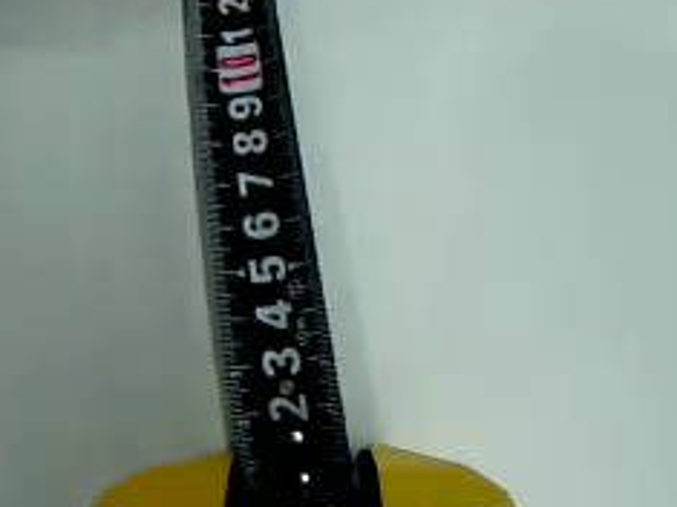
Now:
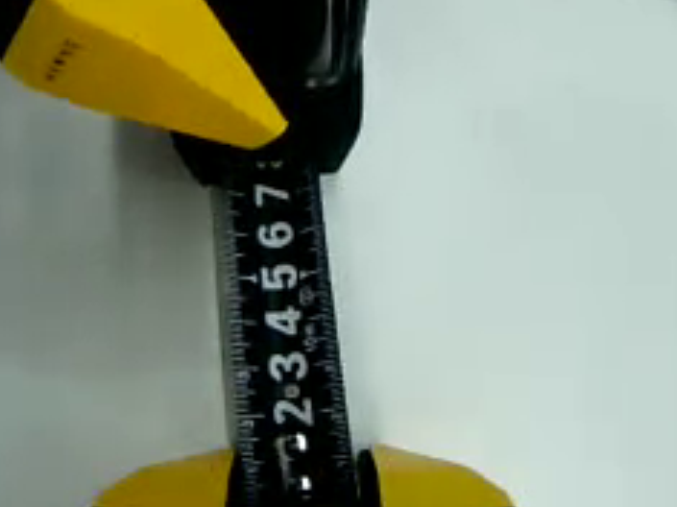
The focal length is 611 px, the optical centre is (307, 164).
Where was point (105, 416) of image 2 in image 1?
[90, 73]
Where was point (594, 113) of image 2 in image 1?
out of view
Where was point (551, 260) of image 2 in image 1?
out of view
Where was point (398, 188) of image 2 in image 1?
out of view
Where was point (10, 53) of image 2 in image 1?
out of view
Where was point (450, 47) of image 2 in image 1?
out of view
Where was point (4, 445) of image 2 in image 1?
[3, 114]
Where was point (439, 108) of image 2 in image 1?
out of view
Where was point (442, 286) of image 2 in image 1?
out of view
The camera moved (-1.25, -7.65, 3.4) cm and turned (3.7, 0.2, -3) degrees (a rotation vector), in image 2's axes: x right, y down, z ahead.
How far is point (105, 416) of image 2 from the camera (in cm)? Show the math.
In image 1: (90, 73)
Lens distortion: too large to triangulate
Depth by eye: about 12.8 cm
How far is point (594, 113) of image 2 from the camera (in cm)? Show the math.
In image 1: out of view, so can't triangulate
Depth by eye: about 16.1 cm
